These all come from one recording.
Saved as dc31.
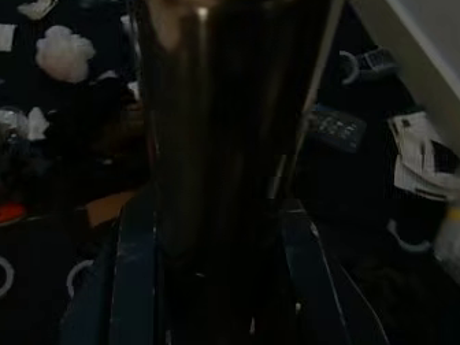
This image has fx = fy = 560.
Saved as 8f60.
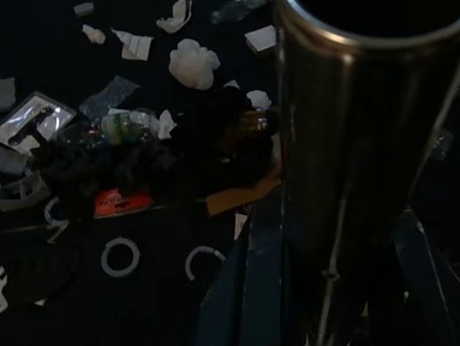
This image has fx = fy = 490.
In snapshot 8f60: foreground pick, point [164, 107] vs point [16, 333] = point [16, 333]
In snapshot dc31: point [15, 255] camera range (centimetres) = 77.5
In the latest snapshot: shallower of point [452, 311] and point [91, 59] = point [452, 311]
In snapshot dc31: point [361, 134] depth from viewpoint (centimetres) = 91.7
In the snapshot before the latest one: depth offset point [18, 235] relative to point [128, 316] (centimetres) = 72.3
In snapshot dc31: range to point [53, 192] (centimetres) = 82.8
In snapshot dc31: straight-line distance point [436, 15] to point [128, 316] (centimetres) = 95.4
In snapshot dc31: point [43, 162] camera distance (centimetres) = 81.5
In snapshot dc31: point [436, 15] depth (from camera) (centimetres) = 91.6
